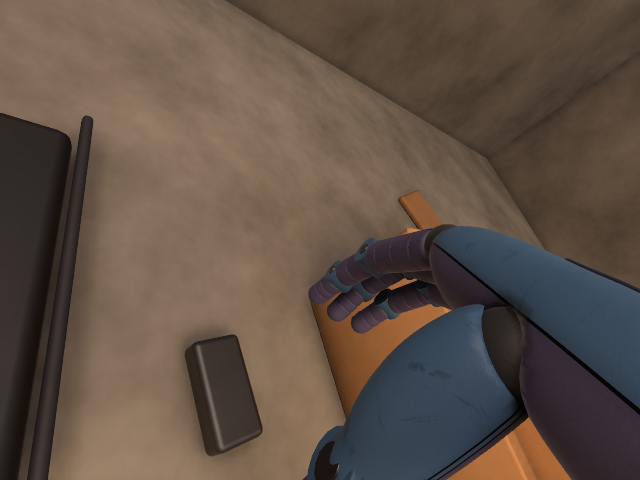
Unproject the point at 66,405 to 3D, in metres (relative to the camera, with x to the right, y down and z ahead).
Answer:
(-0.235, 0.153, 0.326)

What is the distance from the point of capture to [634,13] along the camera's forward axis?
1.507m

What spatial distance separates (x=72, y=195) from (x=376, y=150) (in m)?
0.906

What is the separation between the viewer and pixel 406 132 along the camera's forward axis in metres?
1.432

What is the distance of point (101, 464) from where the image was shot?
1.051 ft

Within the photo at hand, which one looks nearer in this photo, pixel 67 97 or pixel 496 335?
pixel 496 335

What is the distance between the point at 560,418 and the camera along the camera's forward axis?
0.062 meters

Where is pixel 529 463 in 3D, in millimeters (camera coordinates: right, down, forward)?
(446, 475, 748)

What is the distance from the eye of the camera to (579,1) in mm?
1359

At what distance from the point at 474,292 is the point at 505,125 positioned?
2.231 m

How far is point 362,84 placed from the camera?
1384mm

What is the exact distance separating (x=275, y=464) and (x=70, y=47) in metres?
0.668

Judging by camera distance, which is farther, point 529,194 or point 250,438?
point 529,194

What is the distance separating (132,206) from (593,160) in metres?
2.206

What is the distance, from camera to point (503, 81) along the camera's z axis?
163.9 centimetres

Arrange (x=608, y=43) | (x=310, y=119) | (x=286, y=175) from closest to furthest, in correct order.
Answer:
(x=286, y=175) → (x=310, y=119) → (x=608, y=43)

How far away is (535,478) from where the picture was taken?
73.7 cm

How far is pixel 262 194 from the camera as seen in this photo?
0.657m

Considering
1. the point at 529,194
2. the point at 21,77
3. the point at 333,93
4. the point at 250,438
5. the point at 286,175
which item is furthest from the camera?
the point at 529,194

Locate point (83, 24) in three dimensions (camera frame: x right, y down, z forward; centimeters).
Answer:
(-39.4, -35.9, 58.6)

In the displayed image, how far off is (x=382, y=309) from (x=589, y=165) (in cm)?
218.8

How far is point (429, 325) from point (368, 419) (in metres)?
0.028

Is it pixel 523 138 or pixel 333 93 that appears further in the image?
pixel 523 138
